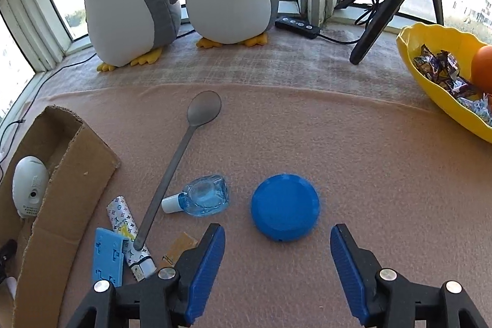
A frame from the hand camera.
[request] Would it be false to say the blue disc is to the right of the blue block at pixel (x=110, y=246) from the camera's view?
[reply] no
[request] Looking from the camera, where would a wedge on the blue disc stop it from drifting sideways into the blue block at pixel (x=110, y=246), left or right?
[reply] left
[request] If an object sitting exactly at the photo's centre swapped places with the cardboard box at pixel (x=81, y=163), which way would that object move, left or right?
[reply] left
